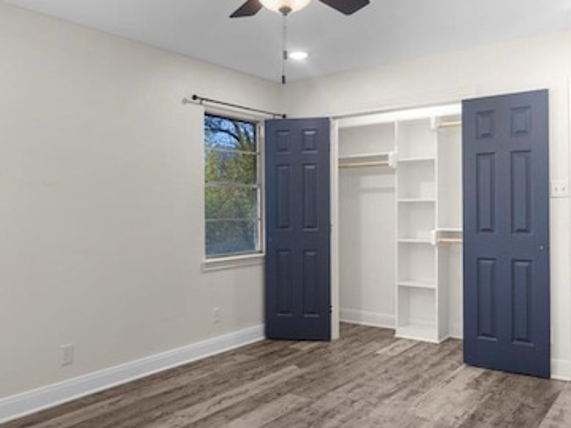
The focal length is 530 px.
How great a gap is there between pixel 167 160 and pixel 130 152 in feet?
1.21

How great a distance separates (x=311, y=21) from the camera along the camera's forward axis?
377 cm

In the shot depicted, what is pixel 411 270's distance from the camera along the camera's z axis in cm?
549

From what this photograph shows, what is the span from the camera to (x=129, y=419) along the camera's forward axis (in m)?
3.31

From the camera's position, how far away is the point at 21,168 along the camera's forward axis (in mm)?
3413

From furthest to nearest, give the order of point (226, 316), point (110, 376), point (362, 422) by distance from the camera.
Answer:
point (226, 316), point (110, 376), point (362, 422)

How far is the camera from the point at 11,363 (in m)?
3.35

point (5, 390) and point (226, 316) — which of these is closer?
point (5, 390)

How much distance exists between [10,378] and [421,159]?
156 inches

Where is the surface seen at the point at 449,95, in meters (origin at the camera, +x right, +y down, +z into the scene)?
(1.40, -1.01, 4.51)

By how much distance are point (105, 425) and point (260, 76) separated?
352 centimetres

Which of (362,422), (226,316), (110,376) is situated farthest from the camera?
(226,316)

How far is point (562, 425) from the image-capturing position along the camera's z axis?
320cm

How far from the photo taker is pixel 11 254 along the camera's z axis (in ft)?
11.0

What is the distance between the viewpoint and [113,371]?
392cm

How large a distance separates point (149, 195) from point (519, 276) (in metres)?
3.00

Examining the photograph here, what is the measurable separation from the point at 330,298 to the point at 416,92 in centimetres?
212

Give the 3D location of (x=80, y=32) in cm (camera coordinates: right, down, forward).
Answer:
(-147, -130, 373)

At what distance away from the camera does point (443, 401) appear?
358cm

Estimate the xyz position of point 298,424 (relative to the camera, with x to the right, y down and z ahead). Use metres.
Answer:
(0.08, 1.28, 3.22)

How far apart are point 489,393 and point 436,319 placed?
1.46 meters

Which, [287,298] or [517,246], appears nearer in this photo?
[517,246]
